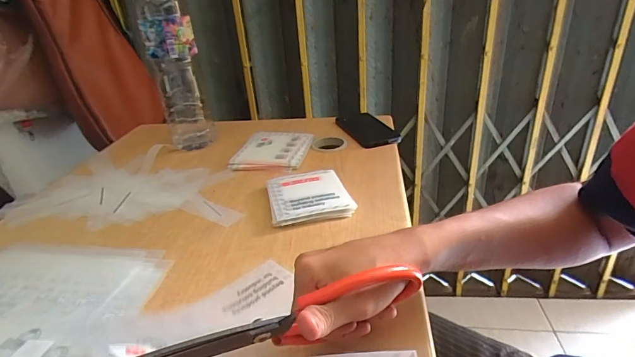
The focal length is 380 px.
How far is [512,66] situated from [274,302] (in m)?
0.991

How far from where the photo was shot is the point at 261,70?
1.095 m

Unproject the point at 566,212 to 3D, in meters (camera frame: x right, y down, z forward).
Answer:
(0.228, 0.031, 0.347)

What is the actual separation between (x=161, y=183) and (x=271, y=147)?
0.621 feet

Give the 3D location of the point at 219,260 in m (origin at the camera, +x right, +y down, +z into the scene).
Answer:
(-0.110, 0.093, 0.430)

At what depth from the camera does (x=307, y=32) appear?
1.024 meters

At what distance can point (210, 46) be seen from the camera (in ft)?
3.508

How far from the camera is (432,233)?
0.296m

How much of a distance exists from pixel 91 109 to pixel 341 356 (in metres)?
0.844

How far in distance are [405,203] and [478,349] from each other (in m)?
0.238

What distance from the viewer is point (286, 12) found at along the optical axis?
3.516 feet

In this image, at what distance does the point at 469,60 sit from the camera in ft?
3.391

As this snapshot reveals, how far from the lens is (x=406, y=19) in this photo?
986mm

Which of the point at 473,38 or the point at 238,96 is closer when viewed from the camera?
the point at 473,38

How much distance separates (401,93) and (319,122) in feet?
1.327

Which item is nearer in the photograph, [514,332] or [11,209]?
[11,209]

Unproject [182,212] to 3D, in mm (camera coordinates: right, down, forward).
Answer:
(-188, 47, 528)

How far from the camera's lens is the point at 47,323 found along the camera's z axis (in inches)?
14.02

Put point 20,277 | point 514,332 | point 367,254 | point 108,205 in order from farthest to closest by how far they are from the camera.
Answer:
1. point 514,332
2. point 108,205
3. point 20,277
4. point 367,254

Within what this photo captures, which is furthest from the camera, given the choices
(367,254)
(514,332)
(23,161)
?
(514,332)

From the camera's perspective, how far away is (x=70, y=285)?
39.9 cm

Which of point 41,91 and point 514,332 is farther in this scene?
point 514,332

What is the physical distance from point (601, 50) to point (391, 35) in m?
0.545
